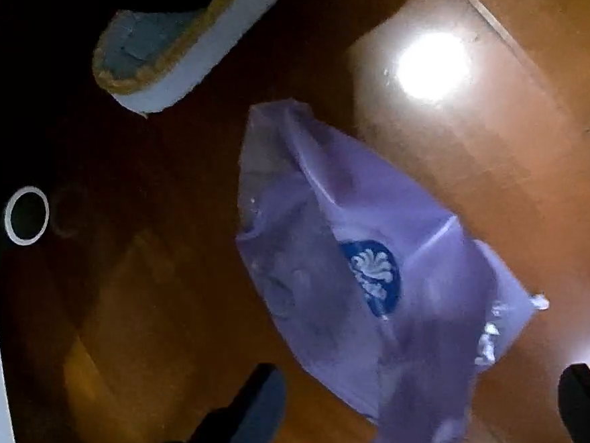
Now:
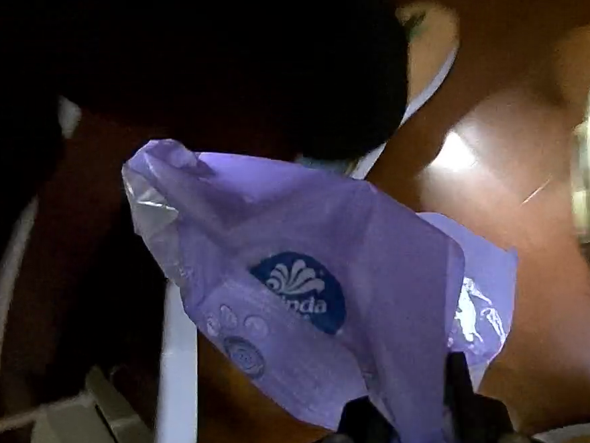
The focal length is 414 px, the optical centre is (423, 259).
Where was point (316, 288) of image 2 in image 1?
moved
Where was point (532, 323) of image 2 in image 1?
hidden
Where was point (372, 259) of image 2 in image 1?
moved
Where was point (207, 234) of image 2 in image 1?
moved
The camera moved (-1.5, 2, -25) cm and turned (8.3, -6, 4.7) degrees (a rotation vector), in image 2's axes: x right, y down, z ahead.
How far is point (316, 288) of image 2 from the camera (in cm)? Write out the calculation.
In image 1: it moved, so can't triangulate
Depth by eye ~ 10.8 cm
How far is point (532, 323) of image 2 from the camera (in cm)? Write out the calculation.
In image 1: hidden, so can't triangulate
Depth by eye ~ 41.7 cm
